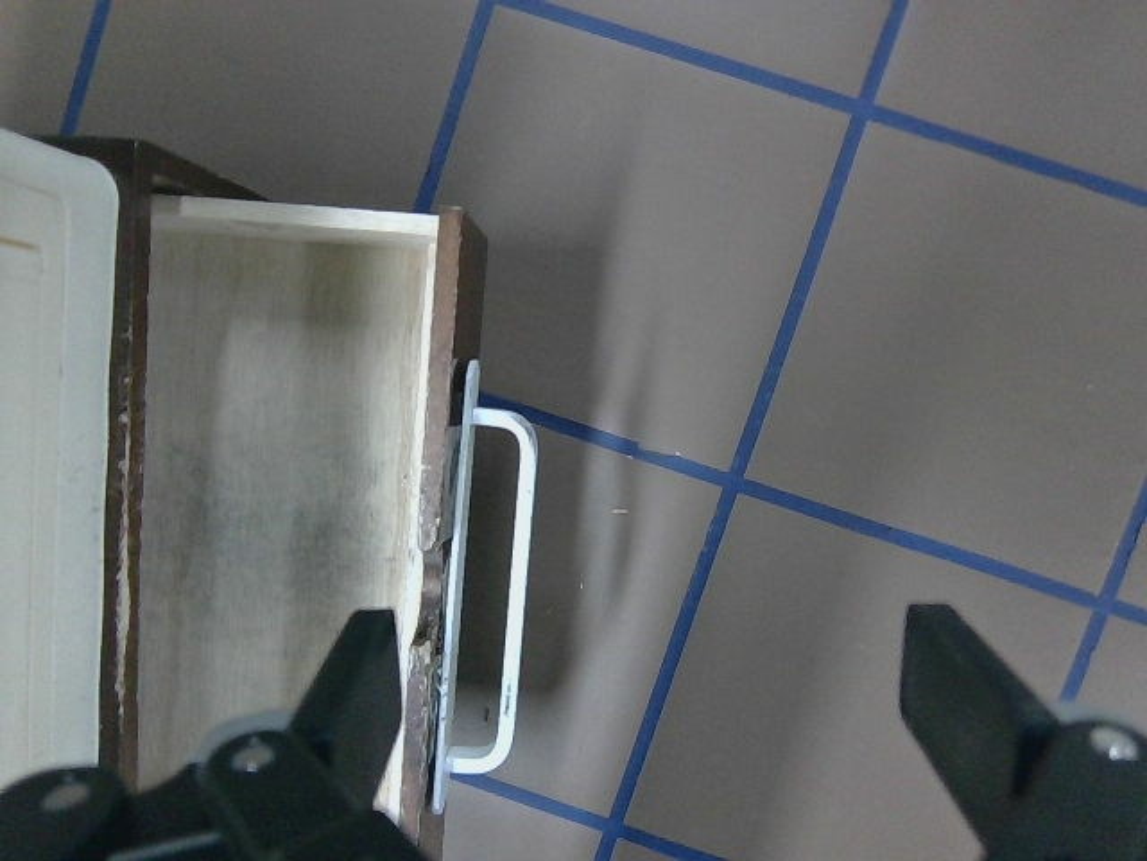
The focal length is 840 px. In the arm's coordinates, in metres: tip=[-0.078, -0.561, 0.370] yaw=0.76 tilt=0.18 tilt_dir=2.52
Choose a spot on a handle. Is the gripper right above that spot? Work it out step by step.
Handle: pixel (472, 761)
Spot straight below the gripper: (641, 470)
Error right in the picture: about -0.100 m
Error up in the picture: about -0.162 m
Picture right, in the arm's axes = (cos(yaw), sin(yaw)) = (cos(0.76), sin(0.76)) = (0.725, 0.689)
Picture up, in the arm's axes = (-sin(yaw), cos(yaw)) = (-0.689, 0.725)
Move = error right * picture right + error up * picture up = -0.100 * (0.725, 0.689) + (-0.162) * (-0.689, 0.725) = (0.039, -0.186) m
New position = tip + move = (-0.078, -0.561) + (0.039, -0.186) = (-0.039, -0.747) m
Length of the move = sqrt(0.039^2 + (-0.186)^2) = 0.190 m
Lined up (within 0.02 m)? 0.190 >= 0.02, so no
